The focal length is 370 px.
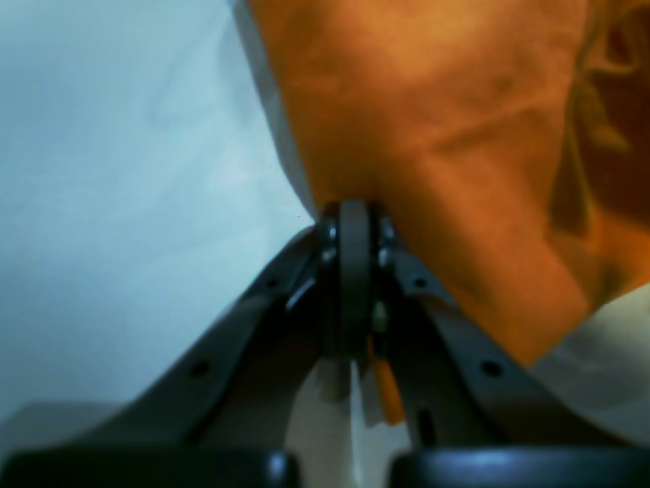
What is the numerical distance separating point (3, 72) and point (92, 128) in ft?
0.09

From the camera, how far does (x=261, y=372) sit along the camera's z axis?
0.07 metres

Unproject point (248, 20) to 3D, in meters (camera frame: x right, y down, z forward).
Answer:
(-0.026, -0.076, 0.129)

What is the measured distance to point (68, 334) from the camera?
103mm

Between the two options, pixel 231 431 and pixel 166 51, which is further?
pixel 166 51

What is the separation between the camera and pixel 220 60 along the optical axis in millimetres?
124

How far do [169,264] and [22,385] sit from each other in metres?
0.05

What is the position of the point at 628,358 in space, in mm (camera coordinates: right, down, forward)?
(132, 50, 149)

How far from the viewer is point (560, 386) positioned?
140 mm

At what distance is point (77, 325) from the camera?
10.4cm

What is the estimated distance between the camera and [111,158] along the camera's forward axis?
0.11m

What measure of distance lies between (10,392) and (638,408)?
22.2 centimetres

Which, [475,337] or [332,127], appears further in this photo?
[332,127]

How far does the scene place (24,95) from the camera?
0.358 ft

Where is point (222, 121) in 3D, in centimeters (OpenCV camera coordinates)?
(-3.3, -3.9, 12.2)

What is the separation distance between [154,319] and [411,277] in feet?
0.24

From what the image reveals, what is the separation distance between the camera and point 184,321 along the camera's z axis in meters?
0.11

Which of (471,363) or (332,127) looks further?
(332,127)

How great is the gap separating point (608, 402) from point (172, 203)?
0.603 ft

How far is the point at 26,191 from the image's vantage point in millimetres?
106

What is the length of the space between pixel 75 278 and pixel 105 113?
0.05 m
